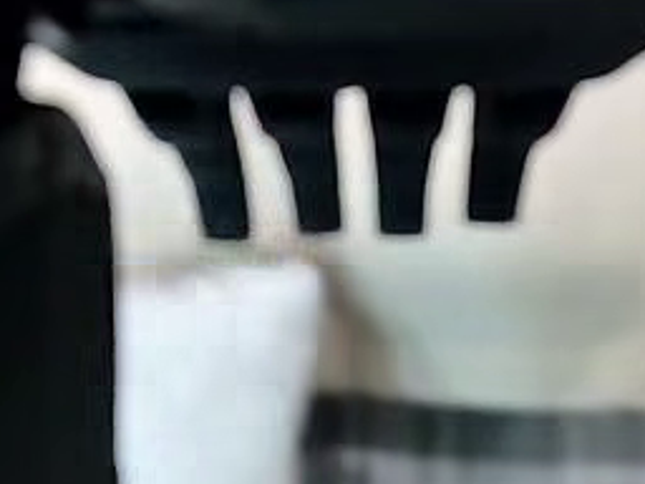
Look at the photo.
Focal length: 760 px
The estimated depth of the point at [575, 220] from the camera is 26.7 cm.
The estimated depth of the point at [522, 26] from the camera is 6.9 cm.
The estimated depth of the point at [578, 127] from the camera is 25.4 cm.
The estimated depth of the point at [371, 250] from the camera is 29.6 cm.
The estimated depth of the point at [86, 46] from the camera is 7.6 cm.
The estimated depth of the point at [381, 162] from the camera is 10.9 cm.
